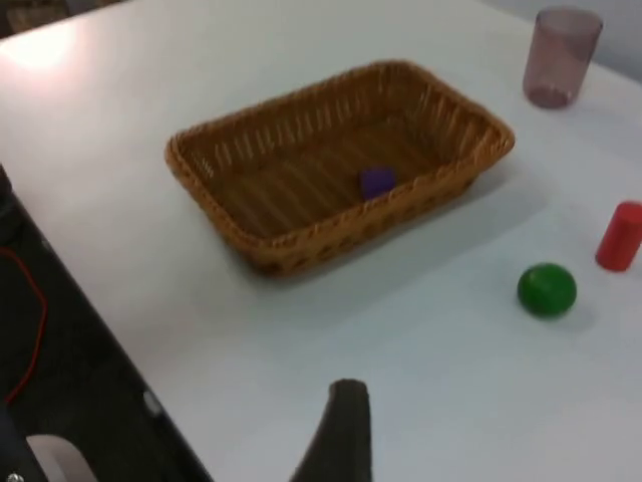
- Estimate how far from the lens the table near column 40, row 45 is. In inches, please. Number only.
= 33.0
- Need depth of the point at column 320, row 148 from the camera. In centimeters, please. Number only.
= 66.0
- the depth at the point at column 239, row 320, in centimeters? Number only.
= 50.4
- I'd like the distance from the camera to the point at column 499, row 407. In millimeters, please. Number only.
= 446
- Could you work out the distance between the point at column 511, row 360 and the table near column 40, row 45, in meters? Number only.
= 0.739
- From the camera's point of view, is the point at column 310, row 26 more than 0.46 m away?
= Yes.
